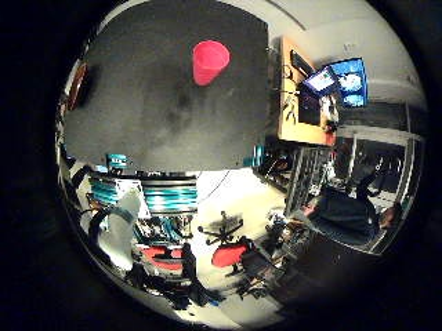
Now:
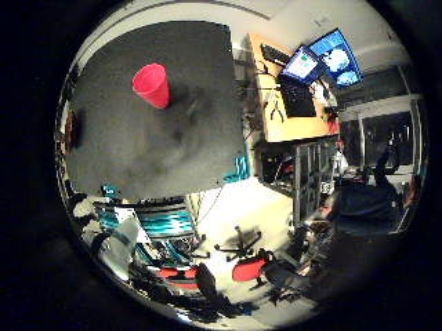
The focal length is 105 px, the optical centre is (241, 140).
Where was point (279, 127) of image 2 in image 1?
[291, 128]
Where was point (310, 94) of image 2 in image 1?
[318, 105]
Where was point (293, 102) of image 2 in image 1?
[305, 109]
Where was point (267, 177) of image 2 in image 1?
[263, 169]
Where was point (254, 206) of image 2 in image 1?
[242, 194]
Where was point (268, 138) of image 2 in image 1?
[281, 136]
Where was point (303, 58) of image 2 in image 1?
[324, 75]
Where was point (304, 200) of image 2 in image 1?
[297, 194]
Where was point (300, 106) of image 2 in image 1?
[309, 114]
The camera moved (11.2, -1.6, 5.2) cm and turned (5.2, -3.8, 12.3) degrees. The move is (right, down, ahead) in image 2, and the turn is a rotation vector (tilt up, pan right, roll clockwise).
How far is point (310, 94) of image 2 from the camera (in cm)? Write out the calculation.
In image 1: (318, 105)
Lens distortion: too large to triangulate
Depth by eye ≈ 66.8 cm
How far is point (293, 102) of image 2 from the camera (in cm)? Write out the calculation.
In image 1: (305, 109)
Lens distortion: too large to triangulate
Depth by eye ≈ 54.8 cm
